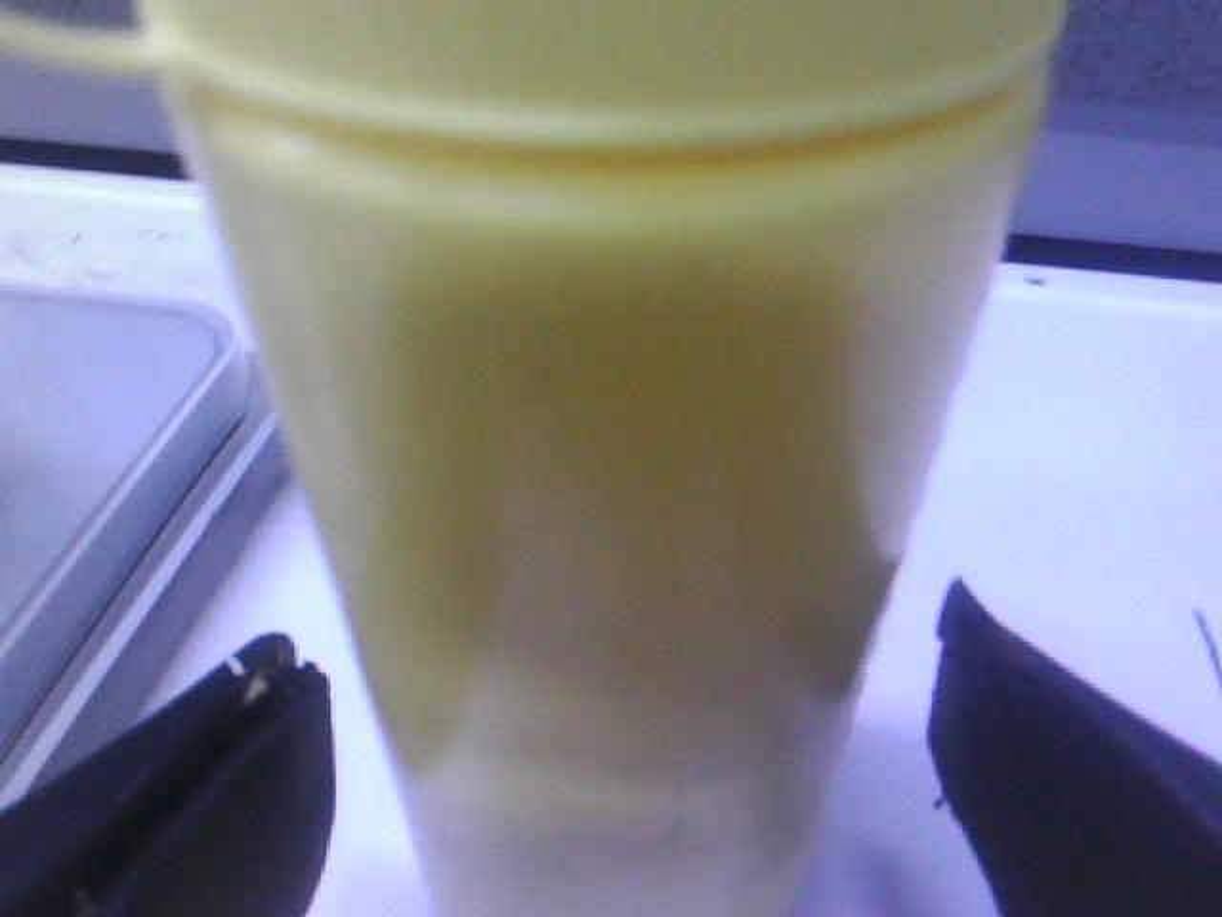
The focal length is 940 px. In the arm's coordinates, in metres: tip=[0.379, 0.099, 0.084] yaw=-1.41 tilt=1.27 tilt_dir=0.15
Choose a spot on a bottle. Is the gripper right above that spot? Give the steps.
Bottle: pixel (611, 381)
Where the gripper would land: (629, 694)
Error right in the picture: about -0.003 m
Error up in the picture: about 0.010 m
Picture right, in the arm's axes = (cos(yaw), sin(yaw)) = (cos(-1.41), sin(-1.41)) = (0.160, -0.987)
Picture up, in the arm's axes = (-sin(yaw), cos(yaw)) = (0.987, 0.160)
Move = error right * picture right + error up * picture up = -0.003 * (0.160, -0.987) + 0.010 * (0.987, 0.160) = (0.009, 0.005) m
Target = tip + move = (0.379, 0.099) + (0.009, 0.005) = (0.388, 0.104) m
Distance to move = sqrt(0.009^2 + 0.005^2) = 0.010 m
Lined up (within 0.02 m)? 0.010 < 0.02, so yes
